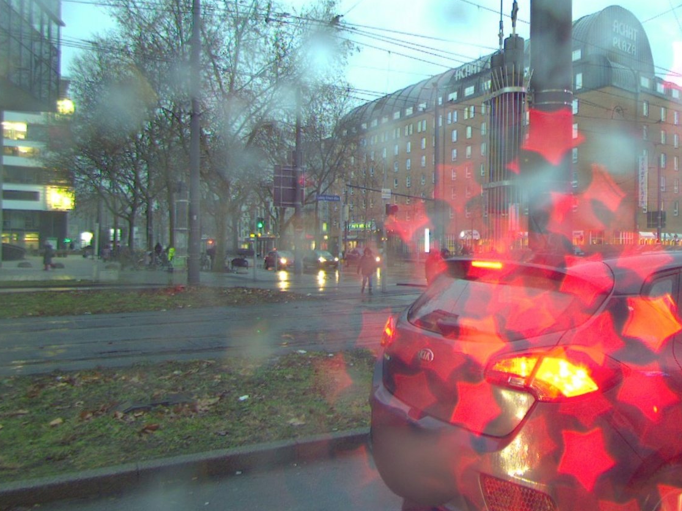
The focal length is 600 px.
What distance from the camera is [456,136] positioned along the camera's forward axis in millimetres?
6153

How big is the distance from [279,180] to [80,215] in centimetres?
4496

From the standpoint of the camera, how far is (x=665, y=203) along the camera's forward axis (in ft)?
233

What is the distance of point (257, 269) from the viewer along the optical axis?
37.0m

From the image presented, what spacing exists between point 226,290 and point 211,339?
9.38 meters

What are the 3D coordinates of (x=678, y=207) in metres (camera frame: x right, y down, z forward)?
(43.33, -5.90, 73.30)

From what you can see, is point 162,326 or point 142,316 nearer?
point 162,326

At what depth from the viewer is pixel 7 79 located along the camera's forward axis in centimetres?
3484

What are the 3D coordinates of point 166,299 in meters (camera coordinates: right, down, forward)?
(-4.58, 1.11, 16.57)

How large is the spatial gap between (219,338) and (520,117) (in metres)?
6.30

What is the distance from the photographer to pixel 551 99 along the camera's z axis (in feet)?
19.7

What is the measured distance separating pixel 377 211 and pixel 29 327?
1220 cm

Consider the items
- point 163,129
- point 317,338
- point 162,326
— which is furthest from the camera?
point 163,129

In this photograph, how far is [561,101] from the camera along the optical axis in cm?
595

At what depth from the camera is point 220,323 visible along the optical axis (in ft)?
39.2

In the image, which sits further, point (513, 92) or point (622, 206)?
point (622, 206)

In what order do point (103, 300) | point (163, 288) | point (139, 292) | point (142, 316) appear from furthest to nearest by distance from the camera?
1. point (163, 288)
2. point (139, 292)
3. point (103, 300)
4. point (142, 316)

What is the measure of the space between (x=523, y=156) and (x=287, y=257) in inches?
1623

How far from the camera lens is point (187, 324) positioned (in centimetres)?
1208

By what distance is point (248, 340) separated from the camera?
10189 mm

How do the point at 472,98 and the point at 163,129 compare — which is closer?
the point at 472,98

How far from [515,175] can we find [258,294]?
13086 millimetres

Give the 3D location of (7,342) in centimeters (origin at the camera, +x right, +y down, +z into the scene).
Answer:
(-513, 129, 994)
